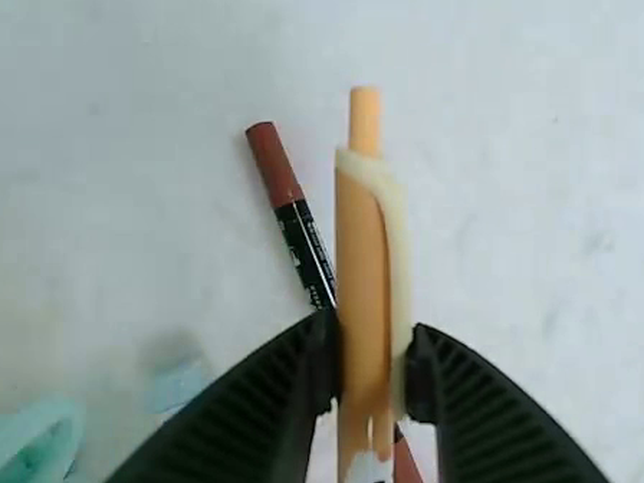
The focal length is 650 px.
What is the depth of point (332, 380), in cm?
12.4
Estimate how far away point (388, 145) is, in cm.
21.2
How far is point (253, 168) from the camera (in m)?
0.211
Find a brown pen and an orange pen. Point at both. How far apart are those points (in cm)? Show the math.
Brown pen: at (292, 223), depth ≈ 20.5 cm
Orange pen: at (364, 216), depth ≈ 12.2 cm
Offset across the image ≈ 2.7 cm
Depth offset = 20.5 − 12.2 = 8.3 cm
Total distance = √(offset across the image² + depth offset²) = √(2.7² + 8.3²) = 8.7 cm
